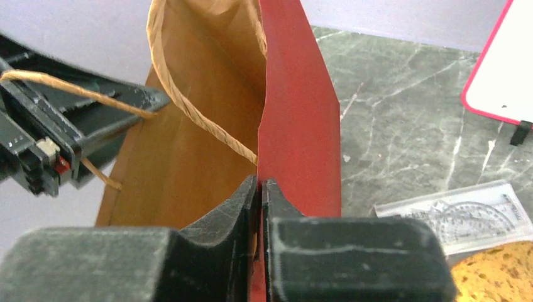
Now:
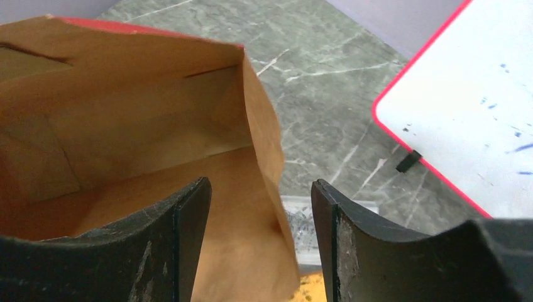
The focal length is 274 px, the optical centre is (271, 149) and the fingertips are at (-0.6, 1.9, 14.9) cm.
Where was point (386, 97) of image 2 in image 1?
[473, 87]
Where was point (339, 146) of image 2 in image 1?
[444, 143]
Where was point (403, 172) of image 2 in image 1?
[520, 145]
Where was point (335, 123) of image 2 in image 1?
[431, 125]
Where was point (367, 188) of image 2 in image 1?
[488, 170]
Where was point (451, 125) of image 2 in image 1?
out of view
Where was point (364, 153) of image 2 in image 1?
[470, 141]
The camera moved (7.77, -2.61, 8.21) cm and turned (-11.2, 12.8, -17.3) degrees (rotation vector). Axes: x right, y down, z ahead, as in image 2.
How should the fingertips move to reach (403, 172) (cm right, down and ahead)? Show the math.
Same point in image 1: (520, 145)
Lens distortion: small, but the shift is too small to rely on once the turn is undone
Depth by eye ≈ 34.8 cm
Right of the camera ≈ 17.0 cm
Down from the camera ≈ 2.9 cm
Offset = (right, down, depth) - fingertips = (17.0, 2.9, 34.8) - (-0.6, 1.9, 14.9) = (17.6, 1.0, 19.9) cm
Is that point where the fingertips would close? no
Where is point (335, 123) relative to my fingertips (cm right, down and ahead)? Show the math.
Same point in image 1: (431, 125)
Lens distortion: small
With the camera's turn undone = (431, 125) rotated by (11.2, -12.8, 17.3) degrees = (368, 112)
Disparity in x = 368 - 335 = 33 px
Pixels from centre = 368 - 271 = 97 px
Depth = (focal length * move right - pixels from centre * move ahead) / disparity = (274 * 7.77 - 97 * 8.21) / 33 = (2128.98 - 796.37) / 33 = 1332.61 / 33 = 40.4 cm
Right of the camera = (x - centre x) * depth / focal length = (335 - 271) * 40.4 / 274 = 9.4 cm
Down from the camera = (y - centre y) * depth / focal length = (123 - 149) * 40.4 / 274 = -3.8 cm
Offset = (right, down, depth) - fingertips = (9.4, -3.8, 40.4) - (-0.6, 1.9, 14.9) = (10.0, -5.7, 25.5) cm
Is that point where the fingertips would close? no
